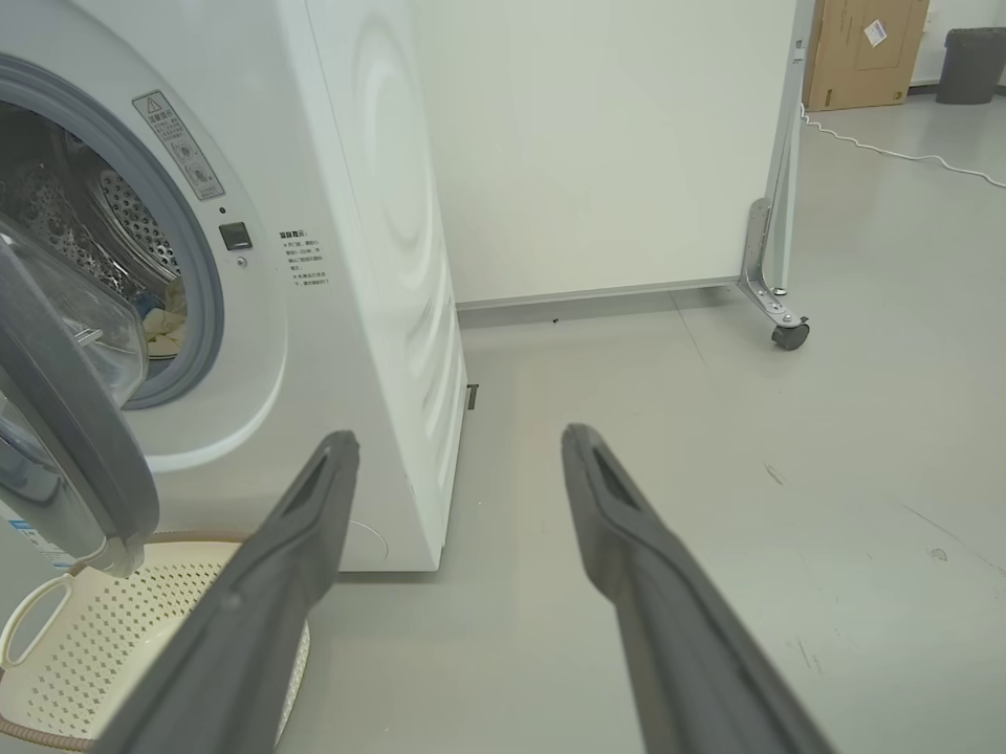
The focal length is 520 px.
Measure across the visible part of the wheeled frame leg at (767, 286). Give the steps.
Actual size ≈ 27.0 cm
Endpoints: (747, 221), (787, 350)
Apparent size = sqrt((787 - 747)^2 + (350 - 221)^2) = 135 px
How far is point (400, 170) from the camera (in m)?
0.575
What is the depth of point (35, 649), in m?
0.532
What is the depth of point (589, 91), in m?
0.890
